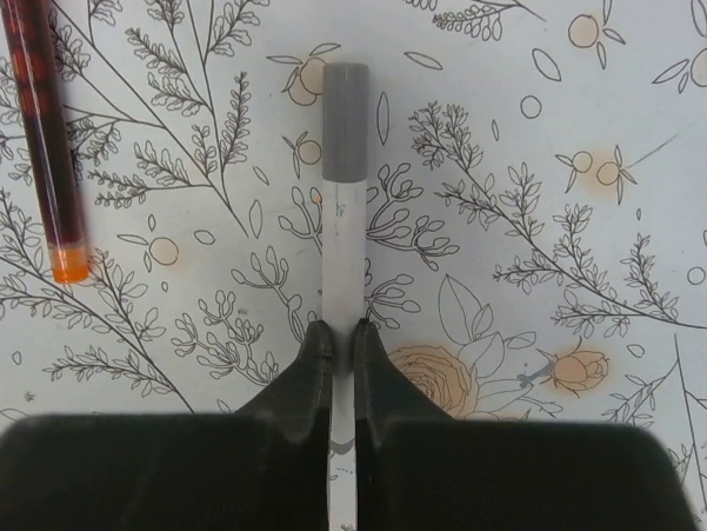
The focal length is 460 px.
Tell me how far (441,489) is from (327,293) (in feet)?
0.355

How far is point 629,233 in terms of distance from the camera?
0.469ft

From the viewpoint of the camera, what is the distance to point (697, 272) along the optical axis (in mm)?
147

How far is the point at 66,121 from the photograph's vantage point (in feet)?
0.424

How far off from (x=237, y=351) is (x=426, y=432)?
12.9cm

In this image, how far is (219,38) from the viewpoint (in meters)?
0.123

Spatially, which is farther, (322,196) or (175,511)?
(322,196)

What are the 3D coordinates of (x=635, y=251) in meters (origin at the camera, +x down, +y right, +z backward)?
(-0.004, 0.089, -0.145)

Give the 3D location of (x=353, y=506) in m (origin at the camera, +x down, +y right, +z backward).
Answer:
(0.094, 0.000, -0.178)

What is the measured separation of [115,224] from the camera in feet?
0.457

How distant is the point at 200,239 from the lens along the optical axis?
14.1 cm

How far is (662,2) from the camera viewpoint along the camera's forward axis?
122 millimetres

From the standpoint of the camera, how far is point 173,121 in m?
0.130

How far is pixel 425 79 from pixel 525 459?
0.377 ft

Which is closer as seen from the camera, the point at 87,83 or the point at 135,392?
the point at 87,83

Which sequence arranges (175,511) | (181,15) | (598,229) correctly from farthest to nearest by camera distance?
(598,229) > (181,15) > (175,511)

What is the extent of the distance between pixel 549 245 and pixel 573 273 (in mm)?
13

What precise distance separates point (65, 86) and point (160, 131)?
28mm

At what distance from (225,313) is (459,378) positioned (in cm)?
8.2

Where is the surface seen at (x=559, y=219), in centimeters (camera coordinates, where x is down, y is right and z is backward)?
(-1.4, 6.3, -14.1)

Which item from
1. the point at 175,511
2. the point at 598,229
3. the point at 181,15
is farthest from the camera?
the point at 598,229

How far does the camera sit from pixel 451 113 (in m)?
0.131

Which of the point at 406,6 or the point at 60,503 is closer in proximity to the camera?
the point at 60,503
